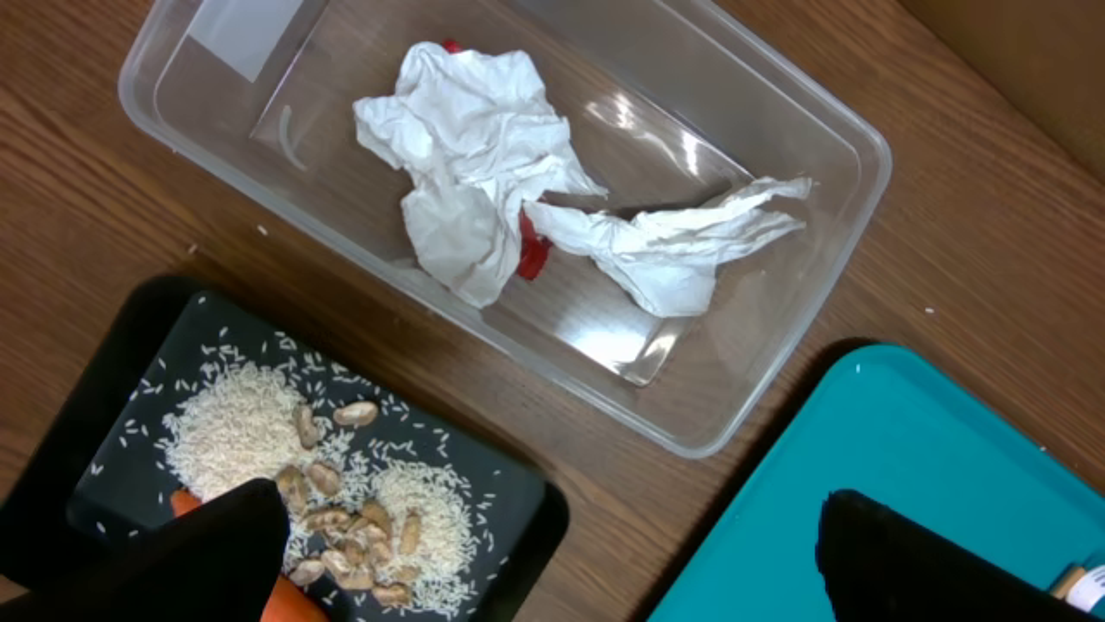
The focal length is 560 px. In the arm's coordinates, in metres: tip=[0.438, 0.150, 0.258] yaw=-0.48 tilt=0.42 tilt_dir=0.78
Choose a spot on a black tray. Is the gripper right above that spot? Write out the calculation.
Black tray: pixel (178, 318)
Where the gripper would land: (499, 348)
Gap right in the picture ≈ -0.188 m
Gap up in the picture ≈ 0.016 m
Picture right, in the arm's axes = (cos(yaw), sin(yaw)) = (cos(-0.48), sin(-0.48)) = (0.887, -0.462)
Picture up, in the arm's axes = (-sin(yaw), cos(yaw)) = (0.462, 0.887)
Move = gap right × picture right + gap up × picture up = -0.188 × (0.887, -0.462) + 0.016 × (0.462, 0.887) = (-0.159, 0.101) m
Goal = tip + move = (0.438, 0.150) + (-0.159, 0.101) = (0.279, 0.251) m
Length of the move = √((-0.159)² + 0.101²) = 0.188 m
Lined up (within 0.02 m)? 0.188 ≥ 0.02, so no
